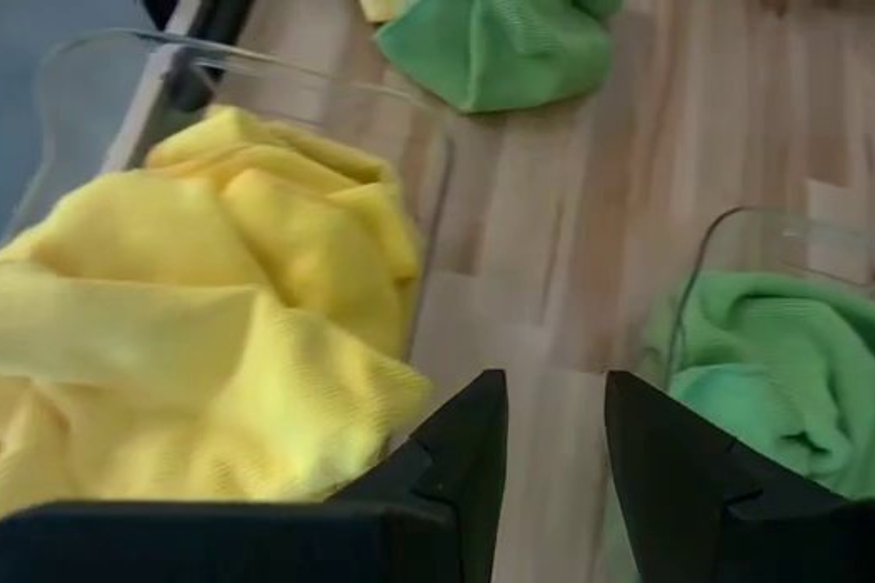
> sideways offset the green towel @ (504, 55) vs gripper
Left by 17 millimeters
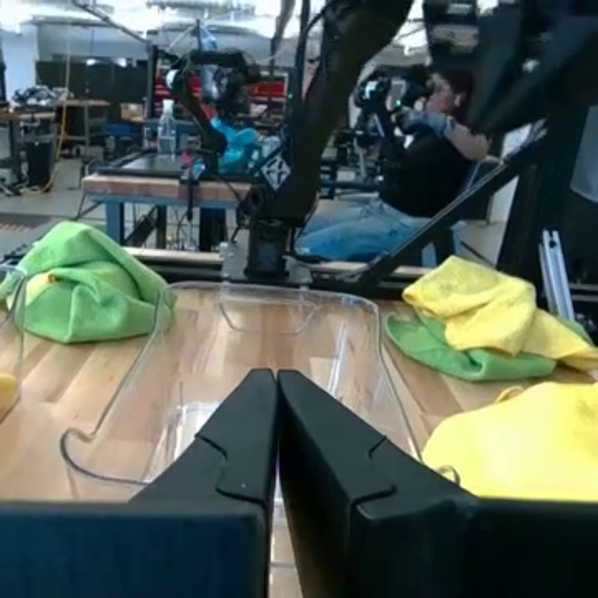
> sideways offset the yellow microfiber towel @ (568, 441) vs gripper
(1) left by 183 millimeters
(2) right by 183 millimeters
2
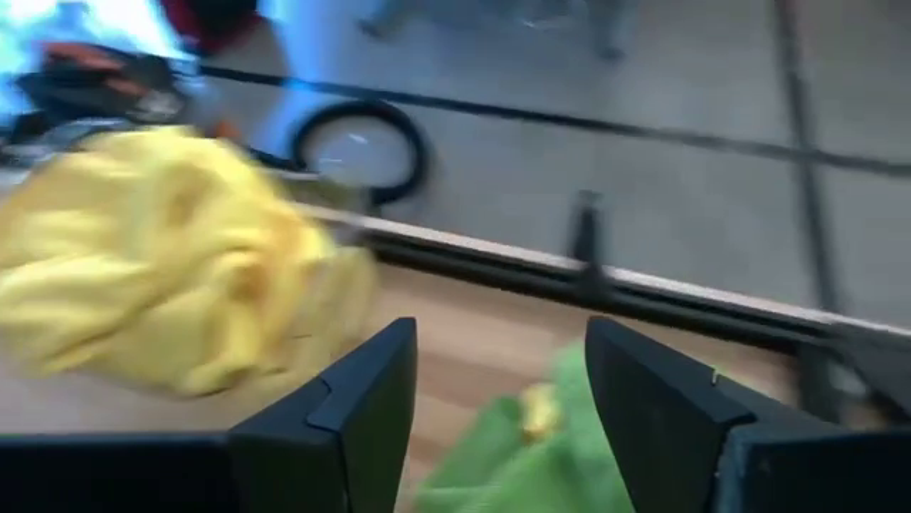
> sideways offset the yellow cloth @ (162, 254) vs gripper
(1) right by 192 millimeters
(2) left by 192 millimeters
2
